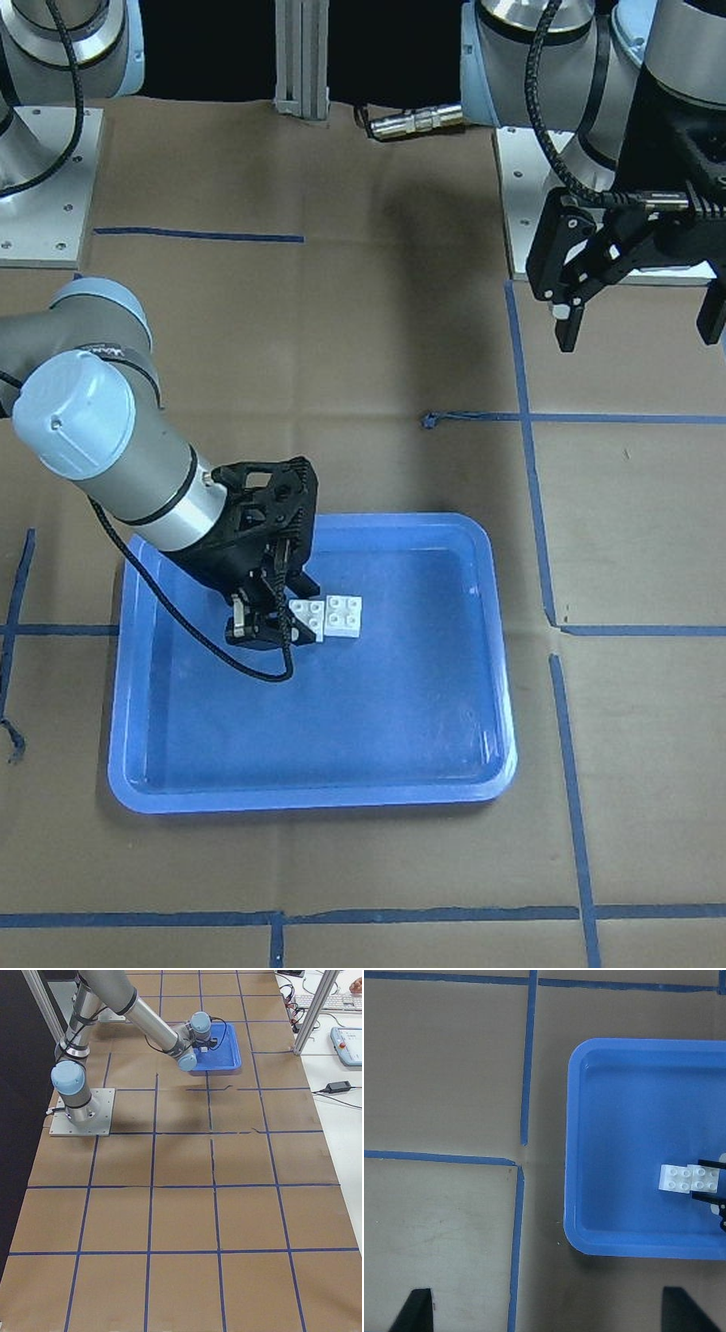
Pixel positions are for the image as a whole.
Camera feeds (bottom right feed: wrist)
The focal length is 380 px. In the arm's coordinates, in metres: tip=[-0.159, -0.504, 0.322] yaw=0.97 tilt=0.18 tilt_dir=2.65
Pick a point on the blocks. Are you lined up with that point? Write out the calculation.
Blocks: at (689, 1178)
Where the gripper would land: (537, 1215)
Gap right in the image: about 0.190 m
Gap up in the image: about 0.045 m
Image right, in the arm's axes = (cos(yaw), sin(yaw)) = (cos(0.97), sin(0.97)) = (0.565, 0.825)
Image up, in the arm's axes = (-sin(yaw), cos(yaw)) = (-0.825, 0.565)
Move = gap right * image right + gap up * image up = 0.190 * (0.565, 0.825) + 0.045 * (-0.825, 0.565) = (0.070, 0.182) m
New position = tip + move = (-0.159, -0.504) + (0.070, 0.182) = (-0.089, -0.322) m
Distance to move = sqrt(0.070^2 + 0.182^2) = 0.195 m
Lined up (within 0.02 m)? 0.195 >= 0.02, so no
